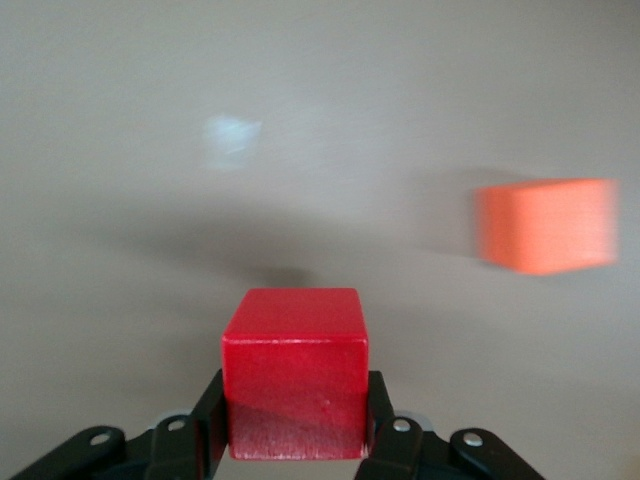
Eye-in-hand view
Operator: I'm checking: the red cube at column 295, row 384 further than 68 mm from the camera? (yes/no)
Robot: Yes
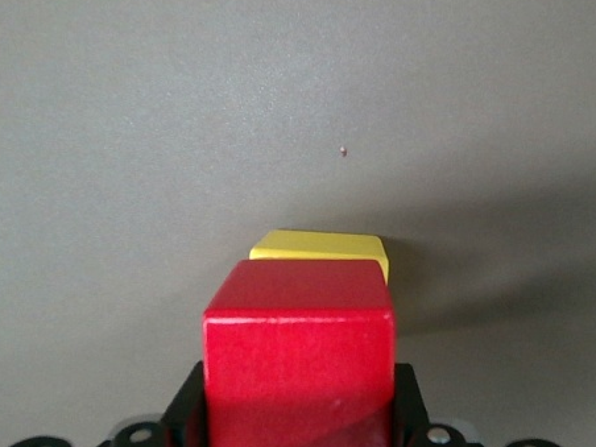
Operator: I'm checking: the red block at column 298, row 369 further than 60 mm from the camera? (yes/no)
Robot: Yes
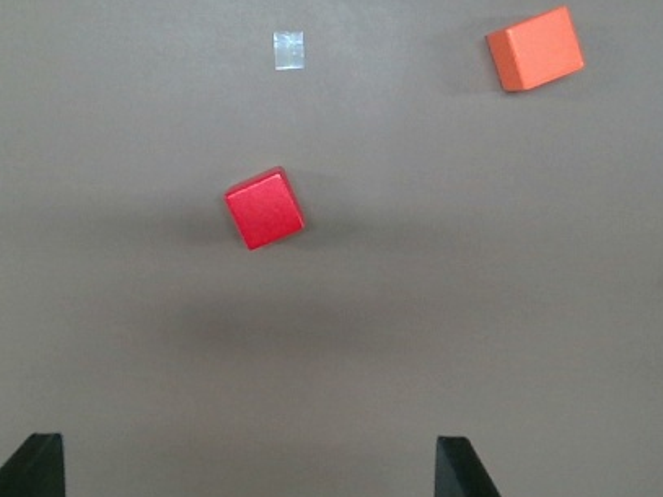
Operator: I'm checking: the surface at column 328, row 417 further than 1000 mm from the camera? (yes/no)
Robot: No
